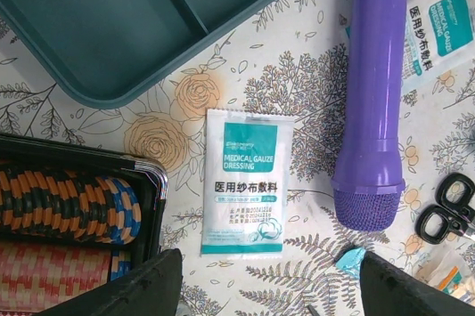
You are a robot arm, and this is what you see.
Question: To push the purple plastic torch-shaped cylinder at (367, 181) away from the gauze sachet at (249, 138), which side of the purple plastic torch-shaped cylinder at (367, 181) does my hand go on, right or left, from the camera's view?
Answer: left

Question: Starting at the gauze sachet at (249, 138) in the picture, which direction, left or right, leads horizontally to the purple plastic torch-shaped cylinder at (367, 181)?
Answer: right

